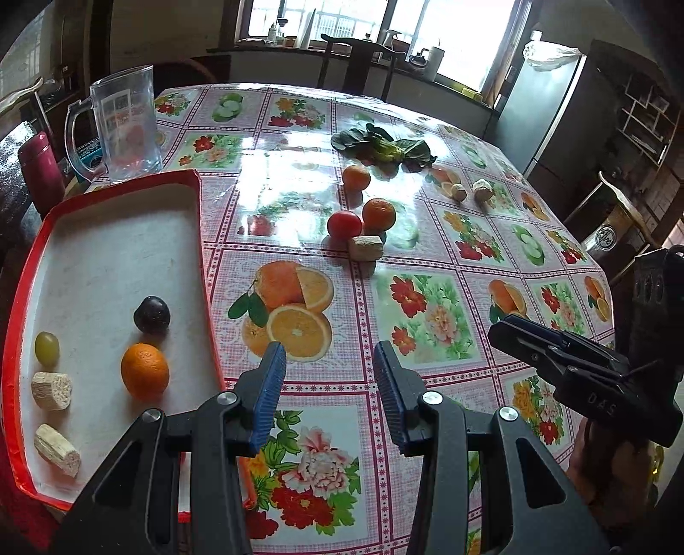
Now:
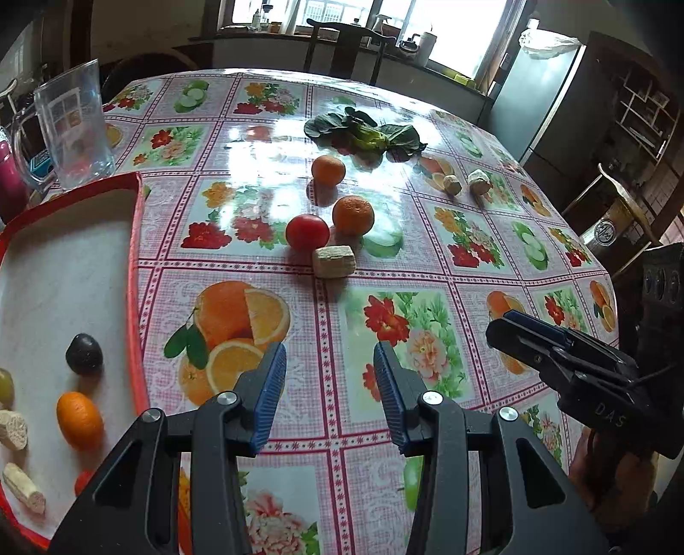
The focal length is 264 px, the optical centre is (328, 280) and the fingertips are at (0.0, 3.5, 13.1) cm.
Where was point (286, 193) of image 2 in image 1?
[321, 195]
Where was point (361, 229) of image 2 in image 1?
[386, 225]
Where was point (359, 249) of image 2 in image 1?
[384, 241]
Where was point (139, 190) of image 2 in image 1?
[199, 184]
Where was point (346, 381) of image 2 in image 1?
[379, 339]
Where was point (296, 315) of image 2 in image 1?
[338, 287]
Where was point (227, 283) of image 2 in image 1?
[280, 262]
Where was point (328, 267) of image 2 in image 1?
[362, 251]
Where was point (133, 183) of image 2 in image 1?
[188, 179]
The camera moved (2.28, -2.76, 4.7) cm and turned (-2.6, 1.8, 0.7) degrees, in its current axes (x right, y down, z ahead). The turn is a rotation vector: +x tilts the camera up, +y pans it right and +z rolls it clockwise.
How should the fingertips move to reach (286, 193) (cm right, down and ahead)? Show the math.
Same point in image 1: (321, 195)
Lens distortion: too large to triangulate
Estimated depth ≈ 24.4 cm
Right of the camera ≈ -4.1 cm
Down from the camera ≈ -8.4 cm
Offset = (right, down, depth) − fingertips = (-4.1, -8.4, 24.4) − (0.0, 3.5, 13.1) = (-4.1, -11.9, 11.3) cm
Would the fingertips close on that exact spot? no
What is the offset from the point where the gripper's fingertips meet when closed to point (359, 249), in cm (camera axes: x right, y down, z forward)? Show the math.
Same point in image 1: (384, 241)
Lens distortion: small
Without the rotation = (384, 241) rotated by (2.6, -1.8, -0.7) degrees = (375, 228)
Shift in y = 228 − 249 = -21 px
Pixels from centre = 228 − 280 = -52 px
Depth = (focal length × move down − pixels from centre × move ahead) / shift = (264 × (-2.76) − (-52) × 4.7) / (-21) = (-728.64 − (-244.4)) / (-21) = -484.24 / (-21) = 23.1 cm
Right of the camera = (x − centre x) × depth / focal length = (359 − 328) × 23.1 / 264 = 2.7 cm
Down from the camera = (y − centre y) × depth / focal length = (249 − 280) × 23.1 / 264 = -2.7 cm
Offset = (right, down, depth) − fingertips = (2.7, -2.7, 23.1) − (0.0, 3.5, 13.1) = (2.7, -6.2, 10.0) cm
Would the fingertips close on that exact spot? no
